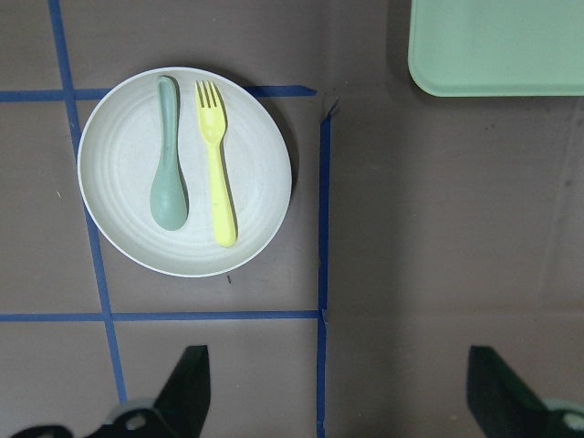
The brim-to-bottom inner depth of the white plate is 2.1 centimetres.
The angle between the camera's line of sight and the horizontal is 72°.
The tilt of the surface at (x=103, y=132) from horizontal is 43°.
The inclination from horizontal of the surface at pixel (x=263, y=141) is 8°.
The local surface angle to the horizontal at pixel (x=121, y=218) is 28°.
